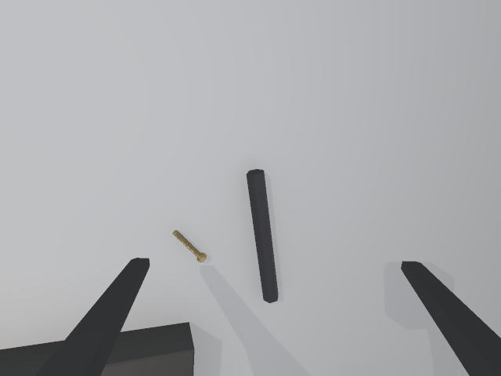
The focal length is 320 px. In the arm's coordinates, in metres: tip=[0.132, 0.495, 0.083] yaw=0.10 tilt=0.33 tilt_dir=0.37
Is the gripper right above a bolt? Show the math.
Bolt: at (190, 247)
Going straight down, the gripper lands at: (239, 214)
Offset right in the image: about -0.027 m
Offset up in the image: about -0.013 m
Image right, in the arm's axes = (cos(yaw), sin(yaw)) = (cos(0.10), sin(0.10)) = (0.995, 0.100)
Image up, in the arm's axes = (-sin(yaw), cos(yaw)) = (-0.100, 0.995)
Move = offset right * image right + offset up * image up = -0.027 * (0.995, 0.100) + (-0.013) * (-0.100, 0.995) = (-0.026, -0.016) m
Goal = tip + move = (0.132, 0.495) + (-0.026, -0.016) = (0.106, 0.479) m
Length of the move = sqrt((-0.026)^2 + (-0.016)^2) = 0.031 m
Lined up (within 0.02 m)? 0.031 >= 0.02, so no
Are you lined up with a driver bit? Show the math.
Driver bit: at (262, 233)
Going straight down, the gripper lands at: (239, 214)
Offset right in the image: about 0.010 m
Offset up in the image: about -0.008 m
Image right, in the arm's axes = (cos(yaw), sin(yaw)) = (cos(0.10), sin(0.10)) = (0.995, 0.100)
Image up, in the arm's axes = (-sin(yaw), cos(yaw)) = (-0.100, 0.995)
Move = offset right * image right + offset up * image up = 0.010 * (0.995, 0.100) + (-0.008) * (-0.100, 0.995) = (0.011, -0.007) m
Goal = tip + move = (0.132, 0.495) + (0.011, -0.007) = (0.143, 0.488) m
Length of the move = sqrt(0.011^2 + (-0.007)^2) = 0.013 m
Lined up (within 0.02 m)? 0.013 < 0.02, so yes
